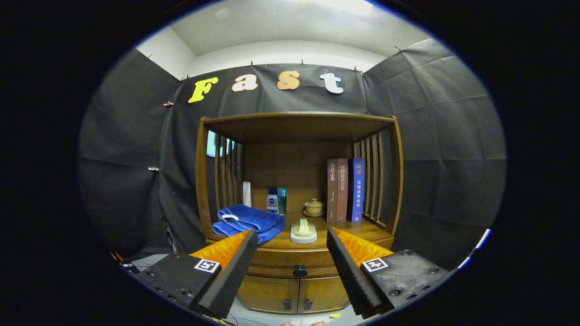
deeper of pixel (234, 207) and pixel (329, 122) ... Pixel (234, 207).
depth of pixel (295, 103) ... 101.2 cm.
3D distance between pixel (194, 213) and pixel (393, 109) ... 178.1 cm.
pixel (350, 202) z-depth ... 49.9 cm.
